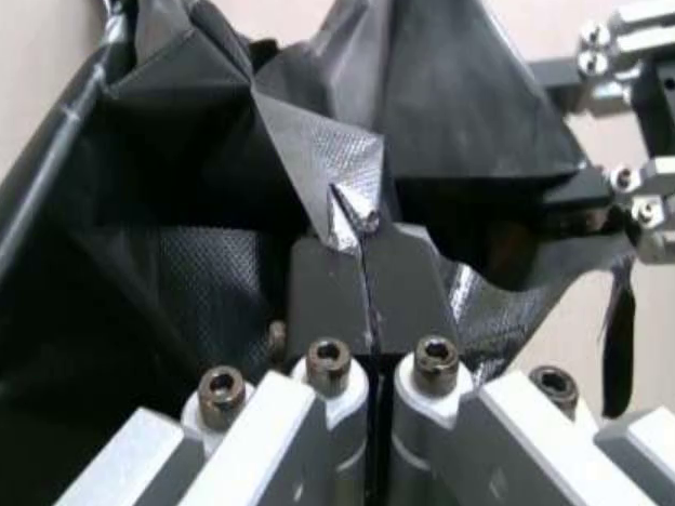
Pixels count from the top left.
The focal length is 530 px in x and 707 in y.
The distance from the camera to point 414,252 is 138mm.
Given point 77,85 and point 590,140, the farther one from the lens is point 590,140.
Of the two, point 18,313 and point 632,77, the one nearest the camera is point 18,313.
Measured from the camera, the farther of point 645,358 and point 654,102 is point 645,358.
